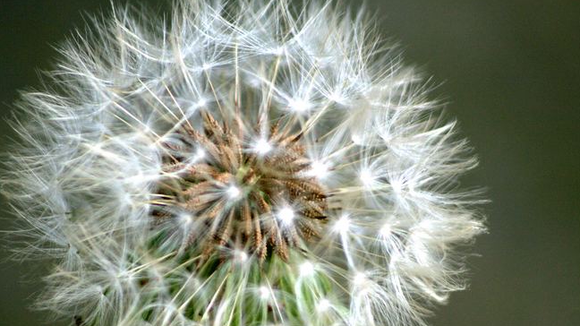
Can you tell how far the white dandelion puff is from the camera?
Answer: From where the picture was taken, the white dandelion puff is about 0.110 m away.
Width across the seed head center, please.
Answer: The breadth of the seed head center is about 0.016 m.
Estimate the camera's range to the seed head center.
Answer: In camera coordinates, the seed head center has a depth of 0.110 m.
